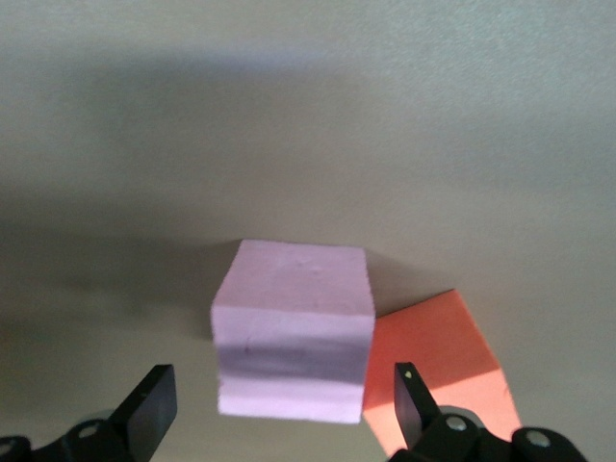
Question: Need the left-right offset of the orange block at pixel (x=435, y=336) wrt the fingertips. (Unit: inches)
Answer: 2.8 inches to the right

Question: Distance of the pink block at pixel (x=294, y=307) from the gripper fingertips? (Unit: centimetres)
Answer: 3.7 centimetres

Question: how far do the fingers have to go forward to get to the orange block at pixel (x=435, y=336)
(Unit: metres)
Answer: 0.015 metres

